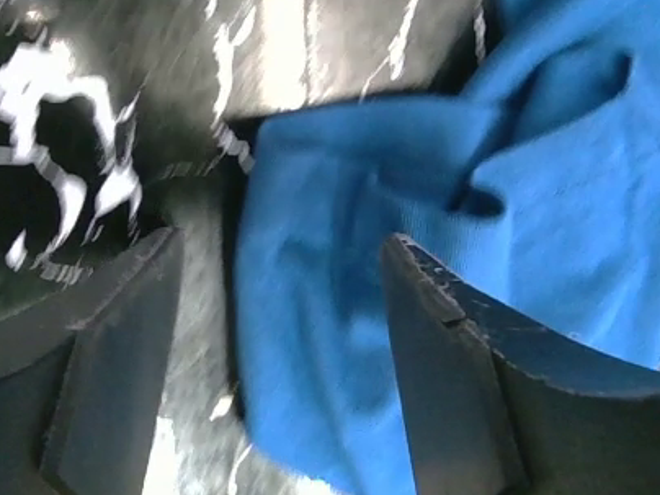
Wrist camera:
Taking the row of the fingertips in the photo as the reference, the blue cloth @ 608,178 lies above it.
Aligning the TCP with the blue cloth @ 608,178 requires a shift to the right.
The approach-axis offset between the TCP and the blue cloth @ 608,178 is 27 millimetres.
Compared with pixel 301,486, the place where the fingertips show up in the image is higher.
